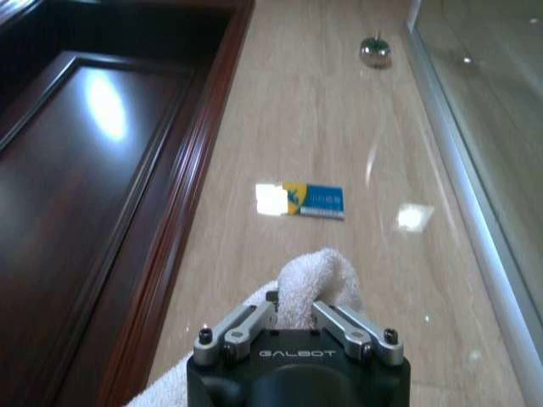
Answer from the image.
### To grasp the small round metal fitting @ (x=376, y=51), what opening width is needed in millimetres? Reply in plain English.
Around 86 millimeters, I'd say.

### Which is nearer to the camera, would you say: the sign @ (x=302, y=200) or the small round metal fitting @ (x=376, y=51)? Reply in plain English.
That's the sign.

